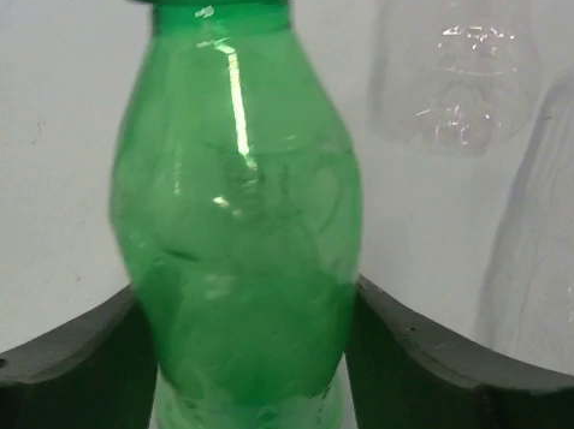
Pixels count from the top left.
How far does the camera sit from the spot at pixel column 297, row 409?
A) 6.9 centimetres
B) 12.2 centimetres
B
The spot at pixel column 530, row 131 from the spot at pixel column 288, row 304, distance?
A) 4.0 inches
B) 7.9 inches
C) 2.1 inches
B
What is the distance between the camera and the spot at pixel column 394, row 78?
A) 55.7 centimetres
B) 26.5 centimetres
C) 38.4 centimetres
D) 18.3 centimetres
B
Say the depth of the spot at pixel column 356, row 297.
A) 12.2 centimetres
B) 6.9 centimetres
A
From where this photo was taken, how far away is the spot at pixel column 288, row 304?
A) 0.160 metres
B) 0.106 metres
B
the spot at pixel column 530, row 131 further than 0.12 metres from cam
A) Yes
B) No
A
